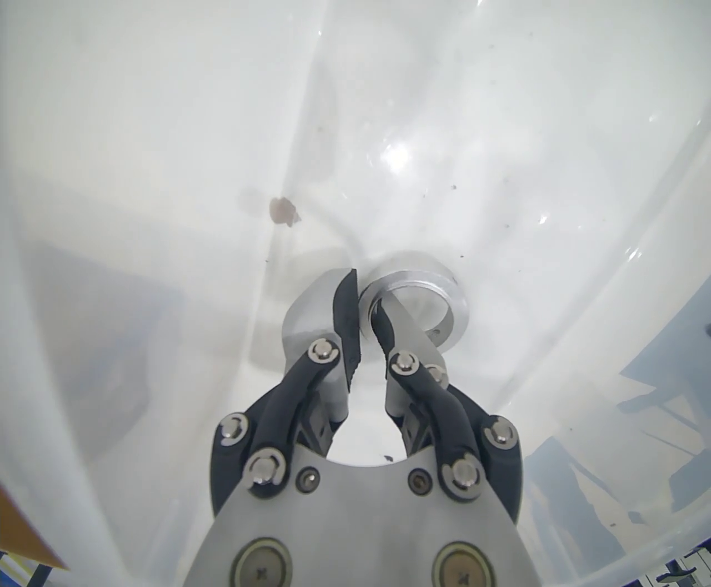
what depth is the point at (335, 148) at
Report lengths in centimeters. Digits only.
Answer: 11.3
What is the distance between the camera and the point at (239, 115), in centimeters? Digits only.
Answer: 9.5
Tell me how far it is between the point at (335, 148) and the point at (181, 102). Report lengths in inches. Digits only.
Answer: 2.4
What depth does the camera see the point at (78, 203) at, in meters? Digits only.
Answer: 0.107
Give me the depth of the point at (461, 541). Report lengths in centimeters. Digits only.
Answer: 4.9
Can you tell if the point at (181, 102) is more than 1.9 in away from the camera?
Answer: yes
